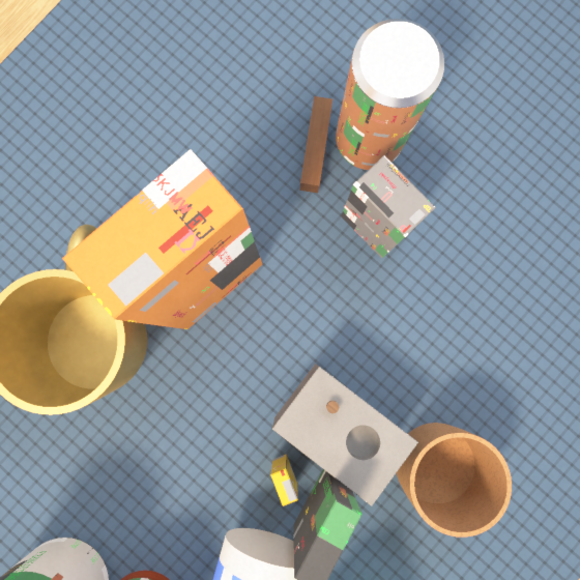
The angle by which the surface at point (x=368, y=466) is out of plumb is 90 degrees.
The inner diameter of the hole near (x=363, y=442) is 2 centimetres.
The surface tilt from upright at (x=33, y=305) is 4 degrees.
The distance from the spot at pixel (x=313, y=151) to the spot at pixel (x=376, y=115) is 10 centimetres.
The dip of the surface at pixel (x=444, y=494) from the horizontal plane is 0 degrees.
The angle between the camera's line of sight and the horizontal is 85 degrees.
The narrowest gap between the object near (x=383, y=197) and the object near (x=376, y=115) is 2 centimetres.
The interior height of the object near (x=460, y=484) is 6 centimetres.
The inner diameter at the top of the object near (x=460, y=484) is 6 centimetres.
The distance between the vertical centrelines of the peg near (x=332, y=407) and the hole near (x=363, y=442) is 3 centimetres.
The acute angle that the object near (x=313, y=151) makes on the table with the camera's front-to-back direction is 9 degrees.
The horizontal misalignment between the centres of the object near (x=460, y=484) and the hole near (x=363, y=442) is 7 centimetres.
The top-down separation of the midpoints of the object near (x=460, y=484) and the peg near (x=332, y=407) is 10 centimetres.
